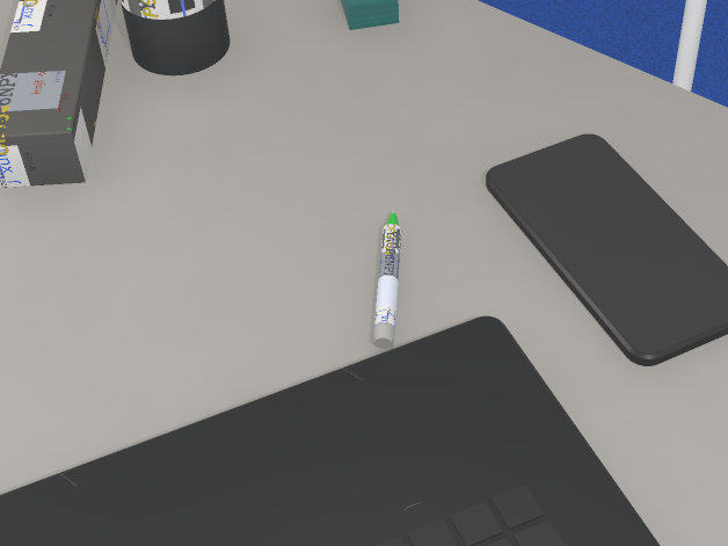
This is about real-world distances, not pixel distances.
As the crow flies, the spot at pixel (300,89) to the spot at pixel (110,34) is 5.3 inches.
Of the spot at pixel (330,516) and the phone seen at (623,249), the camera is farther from the phone seen at (623,249).
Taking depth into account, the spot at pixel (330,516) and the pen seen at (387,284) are 5.2 inches apart.
